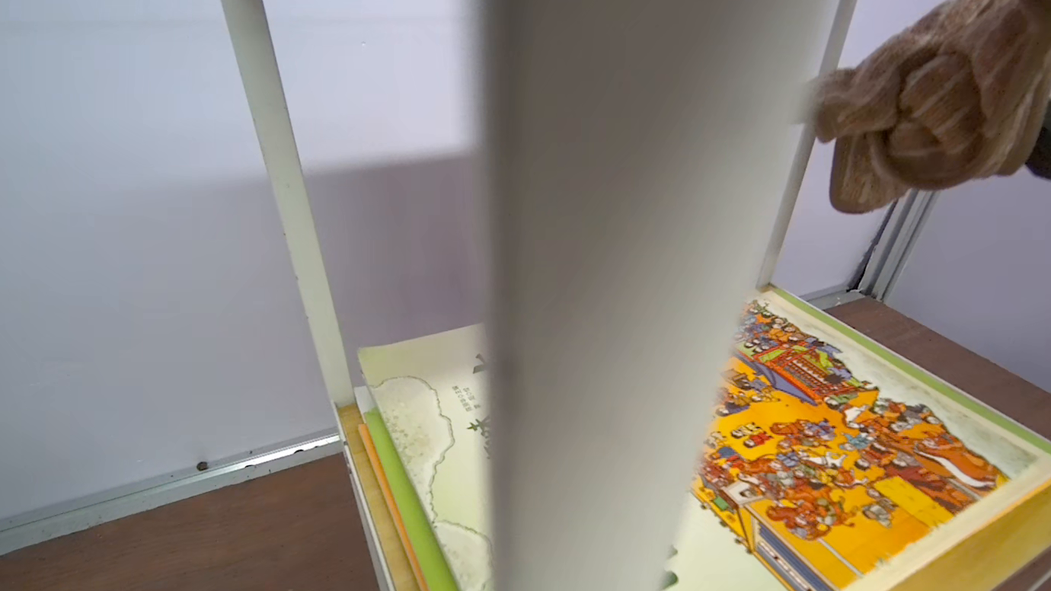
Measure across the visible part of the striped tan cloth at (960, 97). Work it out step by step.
Actual size ≈ 8.1 cm
Endpoints: (926, 14), (991, 174)
Apparent size = √((991 - 926)² + (174 - 14)²) = 173 px
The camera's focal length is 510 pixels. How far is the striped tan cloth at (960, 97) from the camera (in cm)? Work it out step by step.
Depth = focal length · actual size / apparent size = 510 · 8.1 / 173 = 23.9 cm
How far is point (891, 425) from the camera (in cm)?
22.2
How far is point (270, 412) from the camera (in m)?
0.459
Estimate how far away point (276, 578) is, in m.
0.358
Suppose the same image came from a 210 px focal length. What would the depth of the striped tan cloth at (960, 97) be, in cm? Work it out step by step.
Depth = focal length · actual size / apparent size = 210 · 8.1 / 173 = 9.8 cm
